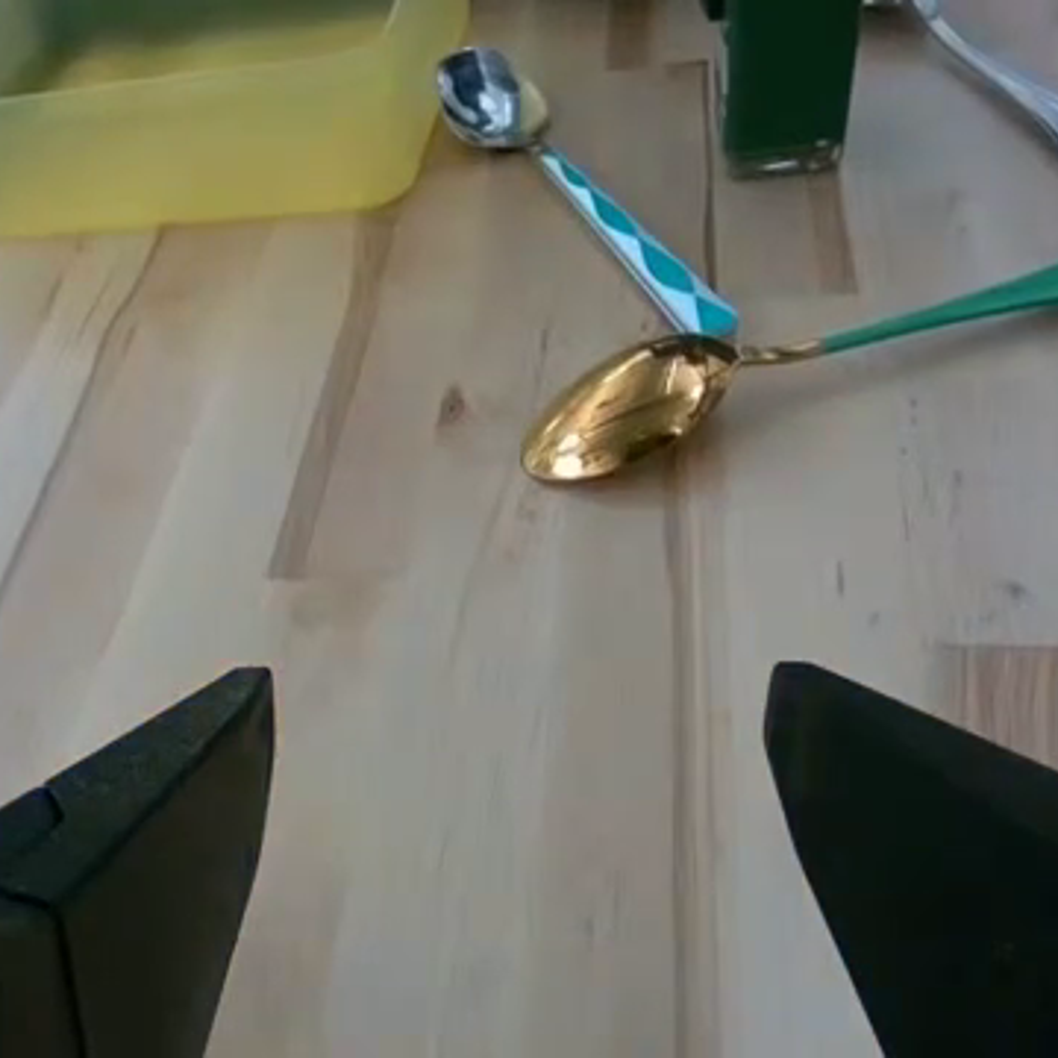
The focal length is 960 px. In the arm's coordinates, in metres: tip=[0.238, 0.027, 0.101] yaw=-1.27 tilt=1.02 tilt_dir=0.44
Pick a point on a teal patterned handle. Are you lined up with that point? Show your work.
Teal patterned handle: at (589, 189)
Going straight down, the gripper lands at: (605, 961)
Gap right in the image ~ 0.021 m
Gap up in the image ~ 0.258 m
Image right, in the arm's axes = (cos(yaw), sin(yaw)) = (cos(-1.27), sin(-1.27)) = (0.296, -0.955)
Image up, in the arm's axes = (-sin(yaw), cos(yaw)) = (0.955, 0.296)
Move = gap right * image right + gap up * image up = 0.021 * (0.296, -0.955) + 0.258 * (0.955, 0.296) = (0.253, 0.056) m
Target = tip + move = (0.238, 0.027) + (0.253, 0.056) = (0.491, 0.083) m
Length of the move = sqrt(0.253**2 + 0.056**2) = 0.259 m
Lined up (within 0.02 m)? 0.259 >= 0.02, so no
